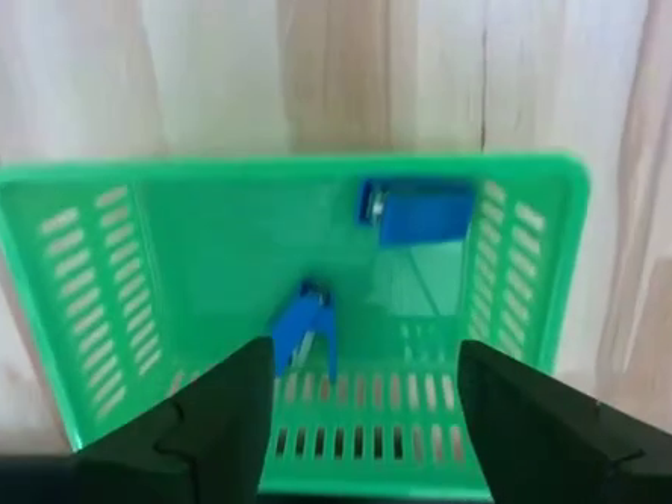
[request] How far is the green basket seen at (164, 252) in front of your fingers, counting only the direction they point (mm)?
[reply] Roughly 85 mm.
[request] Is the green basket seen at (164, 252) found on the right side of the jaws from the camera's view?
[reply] Nope.
